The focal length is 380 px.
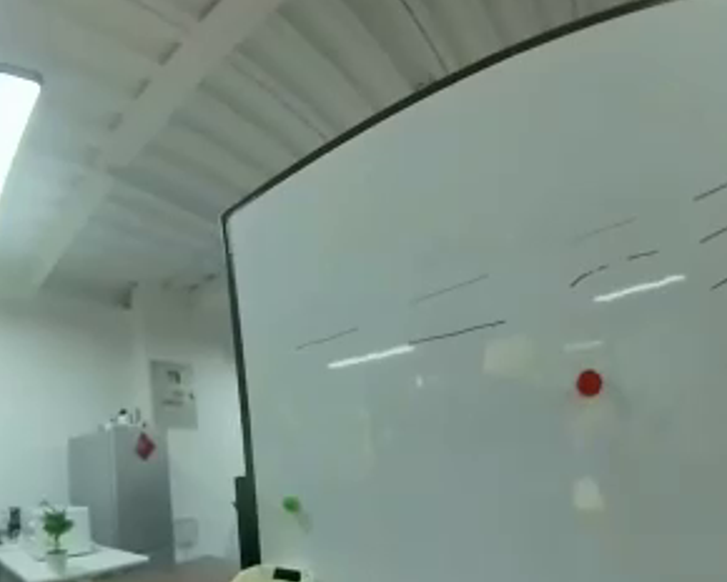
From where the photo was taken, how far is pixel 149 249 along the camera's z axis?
3176 mm

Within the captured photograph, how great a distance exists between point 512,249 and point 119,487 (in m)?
2.642

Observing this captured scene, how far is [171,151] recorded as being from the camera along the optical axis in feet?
7.864

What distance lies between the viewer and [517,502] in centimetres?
52.6

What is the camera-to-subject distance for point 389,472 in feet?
1.985

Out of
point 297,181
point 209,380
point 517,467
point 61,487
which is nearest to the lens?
point 517,467

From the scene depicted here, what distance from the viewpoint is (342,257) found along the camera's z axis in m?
0.772

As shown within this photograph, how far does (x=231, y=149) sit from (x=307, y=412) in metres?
2.383

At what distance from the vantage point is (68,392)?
246.0cm

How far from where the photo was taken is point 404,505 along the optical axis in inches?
22.75

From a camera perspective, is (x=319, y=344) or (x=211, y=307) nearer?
(x=319, y=344)

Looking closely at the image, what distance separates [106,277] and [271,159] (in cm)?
205.5

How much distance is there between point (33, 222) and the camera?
2304mm

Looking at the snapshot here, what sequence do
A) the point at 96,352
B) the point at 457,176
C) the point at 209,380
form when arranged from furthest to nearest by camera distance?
the point at 209,380, the point at 96,352, the point at 457,176

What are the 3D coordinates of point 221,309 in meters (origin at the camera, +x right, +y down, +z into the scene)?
(-1.604, 0.170, 4.272)

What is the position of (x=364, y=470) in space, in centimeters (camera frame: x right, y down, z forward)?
(1.8, 29.8, 62.2)

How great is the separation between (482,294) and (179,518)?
3431 millimetres

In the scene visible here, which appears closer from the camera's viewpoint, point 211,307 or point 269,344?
point 269,344

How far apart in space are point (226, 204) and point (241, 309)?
2.493 m

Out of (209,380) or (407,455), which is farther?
(209,380)

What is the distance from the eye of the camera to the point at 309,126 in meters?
2.649

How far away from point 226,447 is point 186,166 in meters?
2.842

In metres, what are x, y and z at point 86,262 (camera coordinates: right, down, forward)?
(-2.475, -0.426, 2.968)
